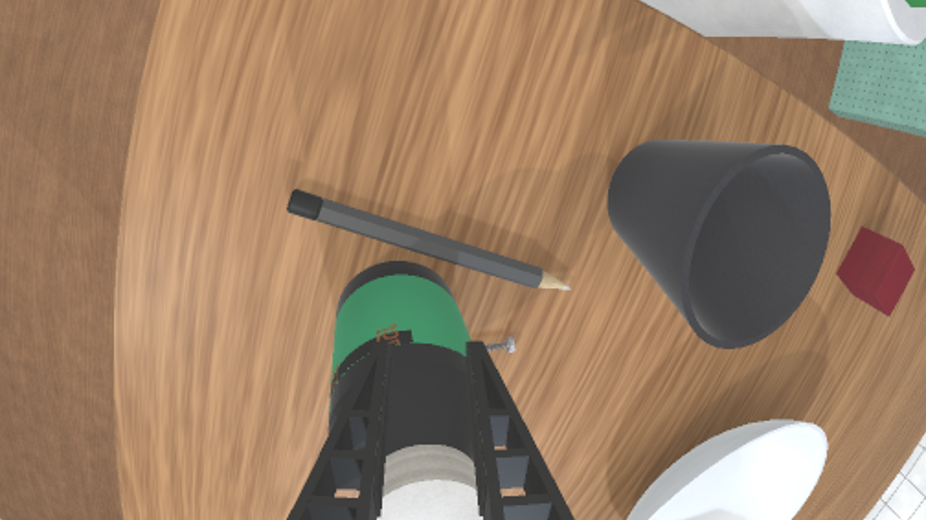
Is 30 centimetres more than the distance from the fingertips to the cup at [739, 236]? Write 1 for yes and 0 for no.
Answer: 1
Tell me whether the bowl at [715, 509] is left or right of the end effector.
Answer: right
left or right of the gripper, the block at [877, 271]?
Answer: right
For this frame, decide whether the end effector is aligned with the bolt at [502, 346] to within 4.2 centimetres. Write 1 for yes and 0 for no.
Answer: 0
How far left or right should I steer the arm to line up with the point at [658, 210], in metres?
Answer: 0.080 right
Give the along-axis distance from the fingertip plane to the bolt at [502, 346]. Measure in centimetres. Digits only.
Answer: 10.8
